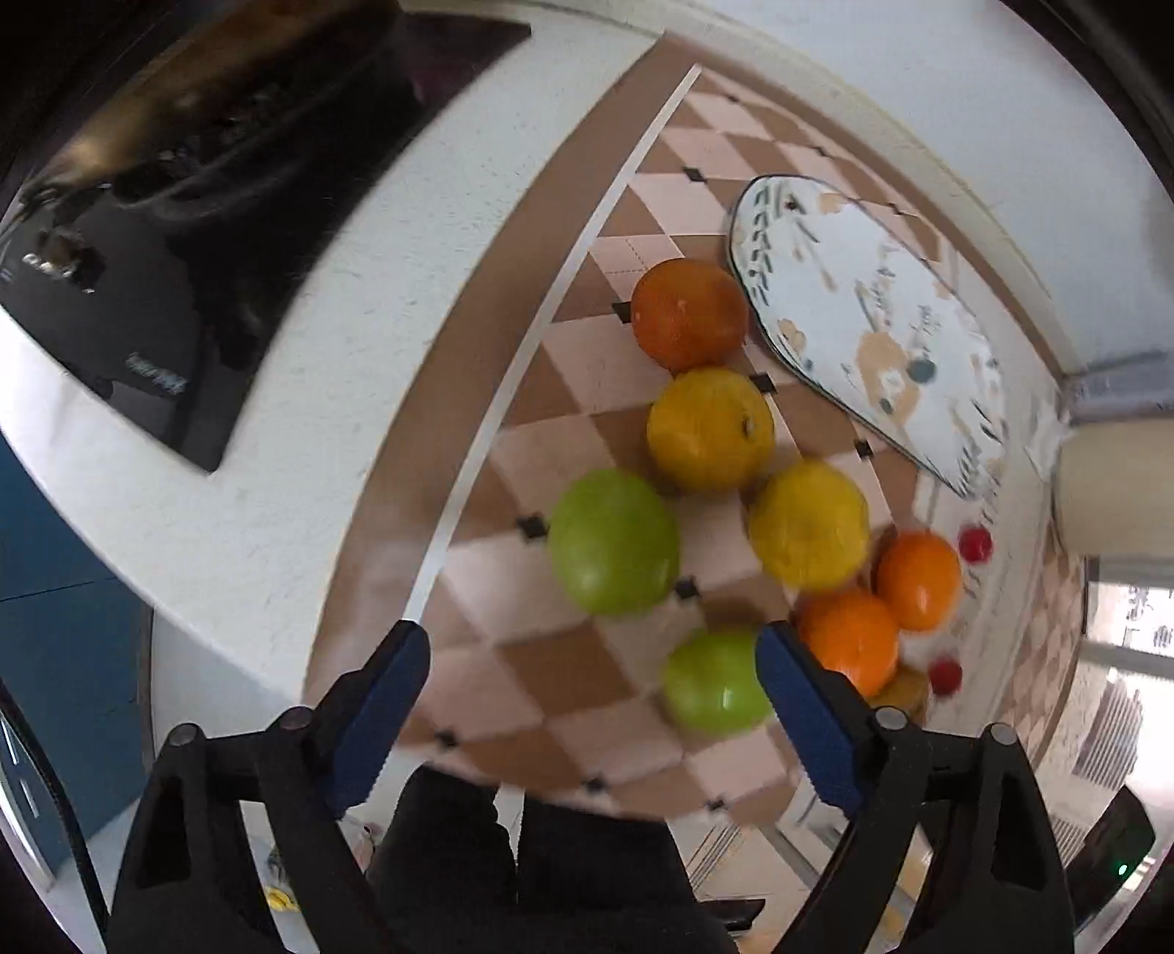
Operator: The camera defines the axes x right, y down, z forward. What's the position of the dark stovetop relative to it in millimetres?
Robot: (-196, -176, 175)
